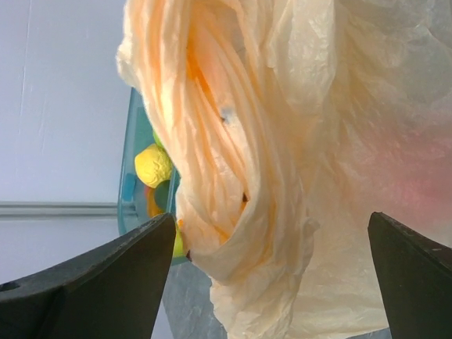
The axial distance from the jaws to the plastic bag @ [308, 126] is 35 mm.
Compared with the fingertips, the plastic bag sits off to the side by 17 mm to the right.
